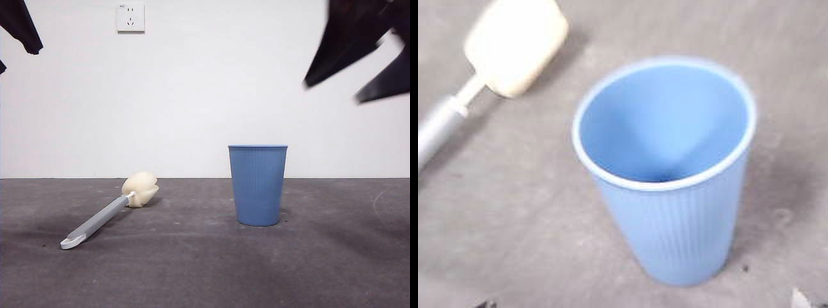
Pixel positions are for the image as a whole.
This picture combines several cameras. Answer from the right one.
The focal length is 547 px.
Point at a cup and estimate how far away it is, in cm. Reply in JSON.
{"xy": [667, 168], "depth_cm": 30.8}
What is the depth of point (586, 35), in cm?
46.7
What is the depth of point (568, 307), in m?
0.315
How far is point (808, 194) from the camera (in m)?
0.342
